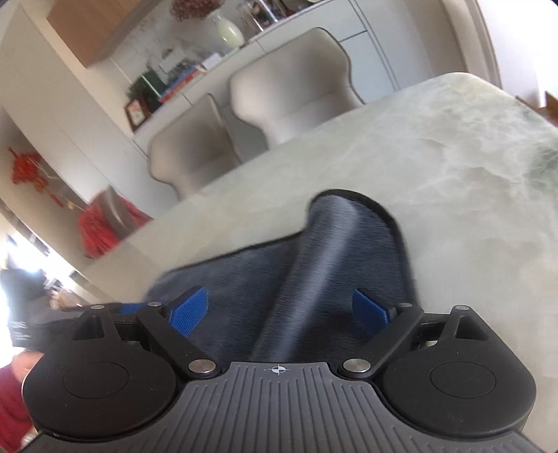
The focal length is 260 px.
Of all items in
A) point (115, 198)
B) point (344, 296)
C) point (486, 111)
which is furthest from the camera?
point (115, 198)

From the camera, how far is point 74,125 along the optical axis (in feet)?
3.620

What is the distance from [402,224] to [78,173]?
1.896 metres

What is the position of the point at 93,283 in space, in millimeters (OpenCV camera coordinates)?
(-515, 146, 574)

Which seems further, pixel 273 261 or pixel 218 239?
pixel 218 239

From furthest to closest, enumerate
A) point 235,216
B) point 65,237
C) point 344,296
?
point 65,237, point 235,216, point 344,296

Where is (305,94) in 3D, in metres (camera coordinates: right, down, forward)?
(0.088, -0.481, 0.830)

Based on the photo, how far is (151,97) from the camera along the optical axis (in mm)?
1179

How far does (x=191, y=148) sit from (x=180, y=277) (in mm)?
828

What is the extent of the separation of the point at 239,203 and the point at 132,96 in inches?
54.91

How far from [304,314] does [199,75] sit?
1.174m

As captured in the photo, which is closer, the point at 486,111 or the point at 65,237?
the point at 486,111

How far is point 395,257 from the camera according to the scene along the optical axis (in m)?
0.168

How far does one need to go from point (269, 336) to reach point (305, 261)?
0.063 metres

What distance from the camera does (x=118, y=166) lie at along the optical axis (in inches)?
51.47

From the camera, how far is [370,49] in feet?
2.715

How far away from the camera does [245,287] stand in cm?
23.6

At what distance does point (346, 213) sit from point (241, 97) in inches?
32.04

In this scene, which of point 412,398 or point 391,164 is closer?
point 412,398

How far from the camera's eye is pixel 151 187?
1408mm

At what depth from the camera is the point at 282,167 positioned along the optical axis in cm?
35.4

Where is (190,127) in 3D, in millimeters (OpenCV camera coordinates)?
(-366, -417, 953)

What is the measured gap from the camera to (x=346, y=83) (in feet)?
2.537
